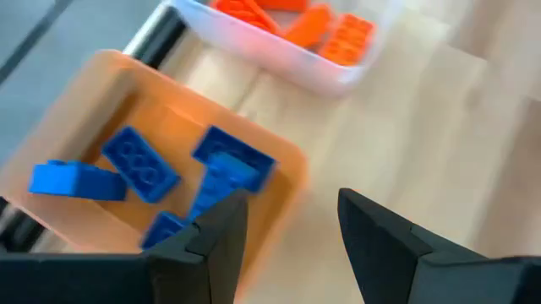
(1) How far does the arm still need to advance before the fingertips are even with the blue studded plastic brick near x=167, y=224? Tell me briefly.
Solution: That'd be 3.4 inches.
(2) Euclidean distance, fingertips → the blue block near x=150, y=176? Tell me briefly.
Solution: Around 6.2 inches, I'd say.
(3) In the wrist image, what vertical offset does the orange bin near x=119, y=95 have from the end effector's pointing axis? Tell me briefly.
Solution: Move 0.8 inches up.
(4) How far past the fingertips, in the pointing direction, is the orange bin? Tell me briefly.
Solution: Close to 5.9 inches.
(5) What's the planar correction from the current tool axis to the blue studded plastic brick near x=167, y=224? Tell me briefly.
Solution: Approximately 3.6 inches to the left and 2.7 inches down.
(6) How far sideways must you move the gripper to be aligned with the orange bin? Tell me briefly.
Solution: About 5.8 inches to the left, I think.
